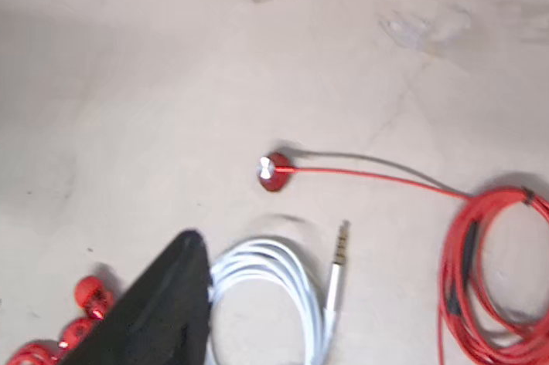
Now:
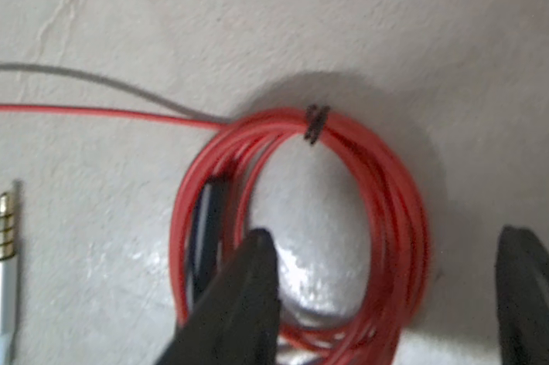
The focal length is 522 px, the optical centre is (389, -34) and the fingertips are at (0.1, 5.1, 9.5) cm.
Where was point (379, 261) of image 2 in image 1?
out of view
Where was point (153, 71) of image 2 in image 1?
[430, 164]
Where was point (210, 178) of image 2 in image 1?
[466, 224]
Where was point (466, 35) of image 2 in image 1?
out of view
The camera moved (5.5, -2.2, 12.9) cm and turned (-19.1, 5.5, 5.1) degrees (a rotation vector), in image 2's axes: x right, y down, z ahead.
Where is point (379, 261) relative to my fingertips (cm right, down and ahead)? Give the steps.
Same point in image 1: out of view, so can't triangulate
Estimated depth ≈ 11.0 cm
Right of the camera ≈ -0.2 cm
Down from the camera ≈ 5.8 cm
From the fingertips = (right, down, depth) − fingertips = (-0.2, 5.8, 11.0) − (0.1, 5.1, 9.5) = (-0.3, 0.7, 1.5) cm
Between the fingers? maybe
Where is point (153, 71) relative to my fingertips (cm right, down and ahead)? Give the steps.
Same point in image 1: (430, 164)
Lens distortion: small
Corrected for the turn = (430, 164) rotated by (19.1, -5.5, -5.1) degrees = (387, -21)
Disparity in x = 387 − 153 = 234 px
Pixels from centre = 387 − 389 = -2 px
Depth = (focal length × move right − pixels from centre × move ahead) / disparity = (522 × 5.5 − (-2) × 12.9) / 234 = (2871 − (-25.8)) / 234 = 2896.8 / 234 = 12.4 cm
Right of the camera ≈ -5.6 cm
Down from the camera ≈ 2.3 cm
From the fingertips = (right, down, depth) − fingertips = (-5.6, 2.3, 12.4) − (0.1, 5.1, 9.5) = (-5.7, -2.8, 2.9) cm
Between the fingers? no
